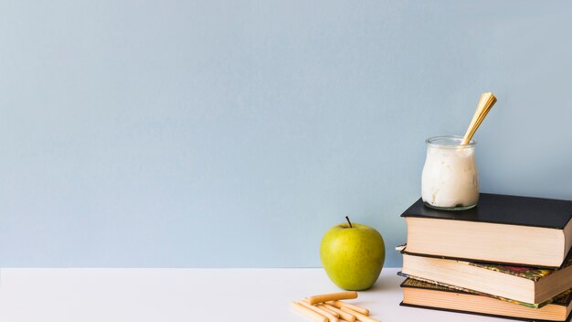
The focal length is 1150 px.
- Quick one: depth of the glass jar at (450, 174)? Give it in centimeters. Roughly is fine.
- Roughly 132 centimeters.
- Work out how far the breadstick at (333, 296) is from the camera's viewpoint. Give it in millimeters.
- About 1323 millimeters from the camera.
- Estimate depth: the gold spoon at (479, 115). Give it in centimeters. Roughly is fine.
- It's 133 centimeters away.
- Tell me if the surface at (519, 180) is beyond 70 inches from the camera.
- No
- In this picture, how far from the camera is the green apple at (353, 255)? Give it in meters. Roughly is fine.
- It's about 1.34 meters away.
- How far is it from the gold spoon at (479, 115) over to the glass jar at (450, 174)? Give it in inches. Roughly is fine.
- Roughly 3 inches in a straight line.
